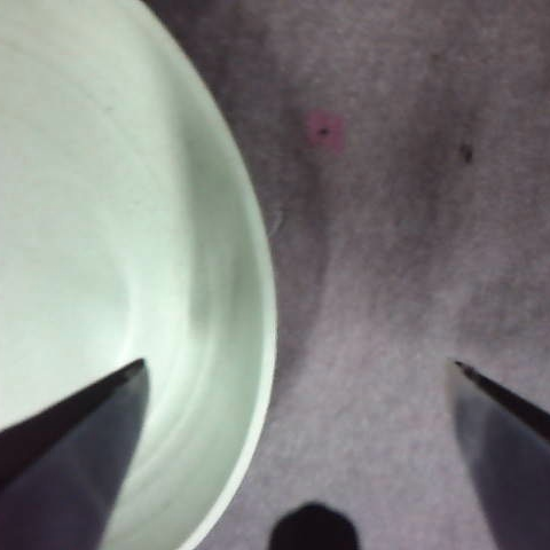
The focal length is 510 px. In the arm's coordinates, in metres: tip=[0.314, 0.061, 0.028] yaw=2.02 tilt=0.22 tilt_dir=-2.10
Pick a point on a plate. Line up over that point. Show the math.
Plate: at (100, 241)
Spot straight below the gripper: (315, 345)
Offset right in the picture ≈ -0.064 m
Offset up in the picture ≈ 0.030 m
Picture right, in the arm's axes = (cos(yaw), sin(yaw)) = (cos(2.02), sin(2.02)) = (-0.434, 0.901)
Picture up, in the arm's axes = (-sin(yaw), cos(yaw)) = (-0.901, -0.434)
Move = offset right · picture right + offset up · picture up = -0.064 · (-0.434, 0.901) + 0.030 · (-0.901, -0.434) = (0.001, -0.071) m
New position = tip + move = (0.314, 0.061) + (0.001, -0.071) = (0.315, -0.010) m
Length of the move = √(0.001² + (-0.071)²) = 0.071 m
Lined up before the move (within 0.02 m)? 0.071 ≥ 0.02, so no
